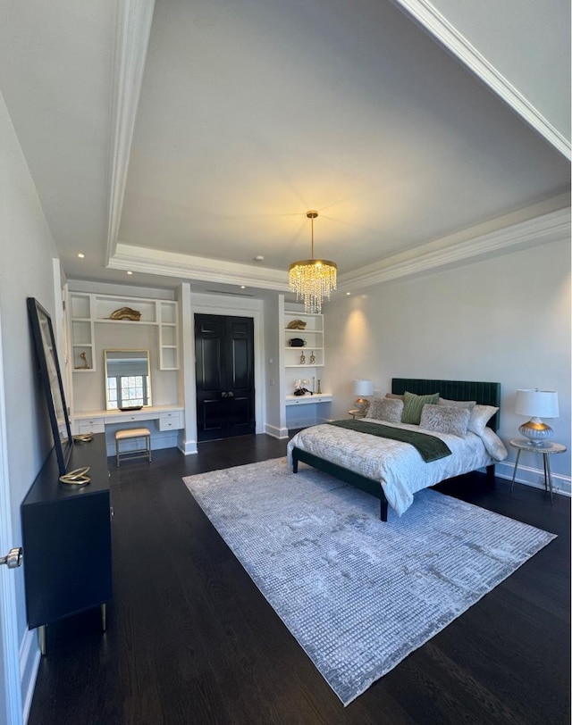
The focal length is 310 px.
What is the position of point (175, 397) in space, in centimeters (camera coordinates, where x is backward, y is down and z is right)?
(-546, 61, -192)

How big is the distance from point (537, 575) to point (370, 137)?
3.24 metres

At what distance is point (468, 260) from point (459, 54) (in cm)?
315

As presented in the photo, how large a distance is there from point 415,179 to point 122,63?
231 cm

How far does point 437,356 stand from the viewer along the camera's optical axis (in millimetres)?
4648

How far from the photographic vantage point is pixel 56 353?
274 centimetres

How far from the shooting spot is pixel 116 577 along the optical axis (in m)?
2.19

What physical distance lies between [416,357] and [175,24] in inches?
180

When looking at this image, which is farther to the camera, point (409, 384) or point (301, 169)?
point (409, 384)

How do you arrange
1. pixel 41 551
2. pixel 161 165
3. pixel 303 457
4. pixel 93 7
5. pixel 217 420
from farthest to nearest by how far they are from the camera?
pixel 217 420 > pixel 303 457 > pixel 161 165 > pixel 41 551 > pixel 93 7

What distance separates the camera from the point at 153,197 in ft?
9.60

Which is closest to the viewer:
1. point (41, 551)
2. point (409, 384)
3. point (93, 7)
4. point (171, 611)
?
point (93, 7)

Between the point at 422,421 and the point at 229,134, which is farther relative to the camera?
the point at 422,421

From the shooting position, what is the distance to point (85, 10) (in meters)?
1.07

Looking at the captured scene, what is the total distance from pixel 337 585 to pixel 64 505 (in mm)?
1713

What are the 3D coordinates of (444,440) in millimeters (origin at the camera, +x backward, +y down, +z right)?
(-3455, 862, 1748)

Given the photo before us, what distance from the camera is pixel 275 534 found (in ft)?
8.75

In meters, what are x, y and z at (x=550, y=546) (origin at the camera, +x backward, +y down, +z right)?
(-2.45, 1.44, 2.07)

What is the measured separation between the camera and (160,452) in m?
5.14

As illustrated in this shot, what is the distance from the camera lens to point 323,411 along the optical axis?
703cm

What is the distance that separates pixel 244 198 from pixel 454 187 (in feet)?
6.37

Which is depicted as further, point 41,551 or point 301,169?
point 301,169

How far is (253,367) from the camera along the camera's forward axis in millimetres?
6379
